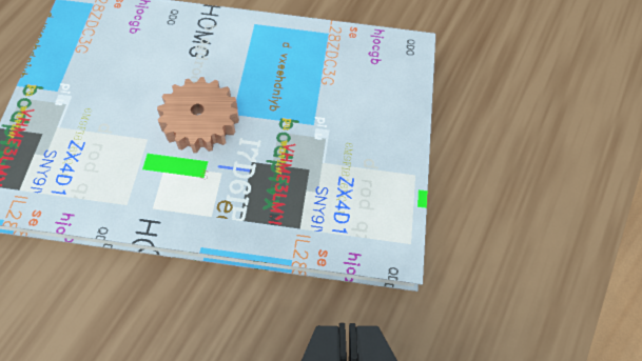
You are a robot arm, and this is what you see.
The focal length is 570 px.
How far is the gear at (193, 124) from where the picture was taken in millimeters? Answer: Somewhere near 244 millimetres.
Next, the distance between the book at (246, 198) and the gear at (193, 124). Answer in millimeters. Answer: Around 40 millimetres.
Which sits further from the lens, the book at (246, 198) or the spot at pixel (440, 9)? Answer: That would be the spot at pixel (440, 9).
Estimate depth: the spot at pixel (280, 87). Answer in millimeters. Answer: Roughly 264 millimetres from the viewpoint.
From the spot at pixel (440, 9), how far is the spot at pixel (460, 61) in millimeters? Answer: About 35 millimetres, straight-line.
